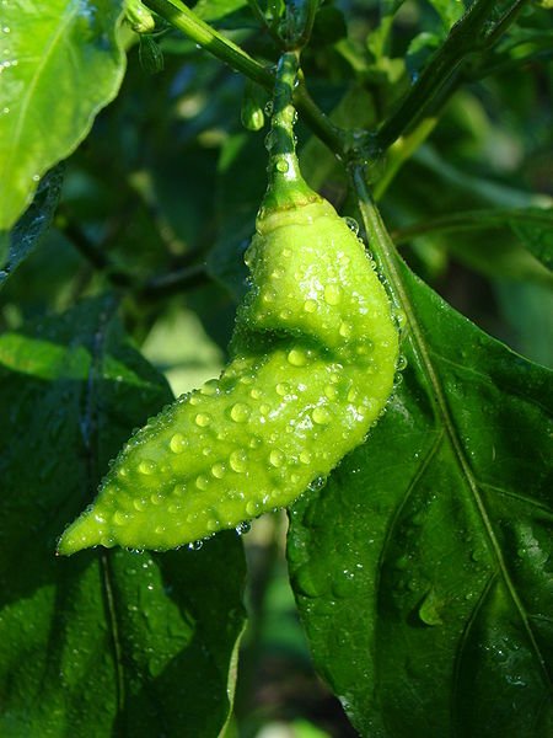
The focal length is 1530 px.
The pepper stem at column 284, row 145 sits 204 millimetres from the camera.
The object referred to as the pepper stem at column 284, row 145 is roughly 21 millimetres long.
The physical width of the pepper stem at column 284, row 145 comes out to 4 millimetres.
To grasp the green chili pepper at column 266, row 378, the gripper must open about 20 millimetres.
